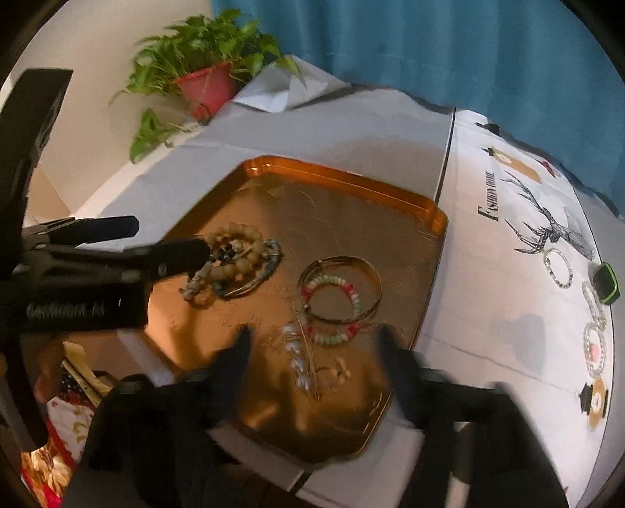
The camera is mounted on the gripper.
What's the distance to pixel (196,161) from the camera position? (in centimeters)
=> Maybe 34.5 cm.
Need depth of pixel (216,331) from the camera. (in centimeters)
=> 17.1 cm, roughly.
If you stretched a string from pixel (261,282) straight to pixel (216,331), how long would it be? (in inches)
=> Around 2.2 in, point to point.
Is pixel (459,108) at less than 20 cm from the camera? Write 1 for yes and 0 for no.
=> 0
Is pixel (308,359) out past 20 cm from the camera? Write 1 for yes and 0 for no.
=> 0
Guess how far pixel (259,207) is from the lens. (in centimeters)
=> Roughly 25.1 cm from the viewpoint.
